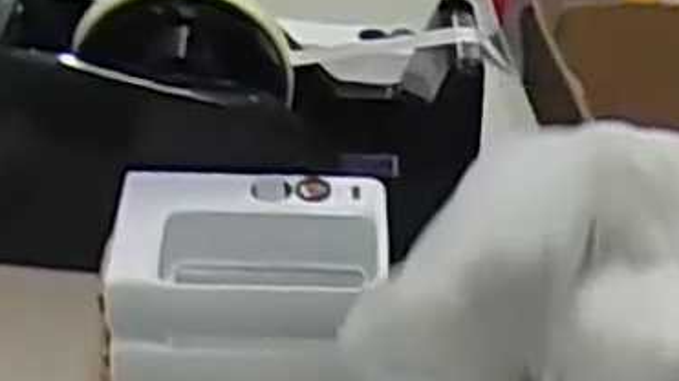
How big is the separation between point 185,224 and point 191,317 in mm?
41

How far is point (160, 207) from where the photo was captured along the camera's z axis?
1.461ft

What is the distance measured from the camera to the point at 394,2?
0.809 meters

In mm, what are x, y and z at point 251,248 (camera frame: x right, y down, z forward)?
(-32, 21, 450)

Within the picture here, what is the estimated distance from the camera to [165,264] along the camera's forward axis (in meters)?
0.448

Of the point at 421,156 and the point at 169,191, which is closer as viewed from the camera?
the point at 169,191

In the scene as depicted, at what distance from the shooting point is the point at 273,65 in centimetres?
47.6

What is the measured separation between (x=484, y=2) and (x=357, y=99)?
0.171 metres

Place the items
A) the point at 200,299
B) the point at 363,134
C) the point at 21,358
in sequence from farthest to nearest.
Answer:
the point at 363,134 > the point at 21,358 > the point at 200,299

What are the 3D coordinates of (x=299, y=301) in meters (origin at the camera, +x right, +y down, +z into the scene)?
(-0.014, 0.038, 0.414)

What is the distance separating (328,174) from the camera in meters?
0.456

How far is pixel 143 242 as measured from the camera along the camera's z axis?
0.447 metres

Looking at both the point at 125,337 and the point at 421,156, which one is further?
the point at 421,156

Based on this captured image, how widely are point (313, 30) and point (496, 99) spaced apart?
0.096 m

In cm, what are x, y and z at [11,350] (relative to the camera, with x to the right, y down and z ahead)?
(-12.3, 6.0, 45.5)

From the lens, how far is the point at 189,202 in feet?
1.461

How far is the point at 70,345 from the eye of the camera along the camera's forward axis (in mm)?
459

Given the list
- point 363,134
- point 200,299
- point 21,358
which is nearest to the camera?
point 200,299

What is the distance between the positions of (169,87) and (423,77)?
10.6 centimetres

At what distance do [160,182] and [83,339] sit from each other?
6.8 centimetres

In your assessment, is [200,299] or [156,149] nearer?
[200,299]

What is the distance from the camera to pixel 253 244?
0.449 metres

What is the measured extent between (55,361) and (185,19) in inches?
5.44
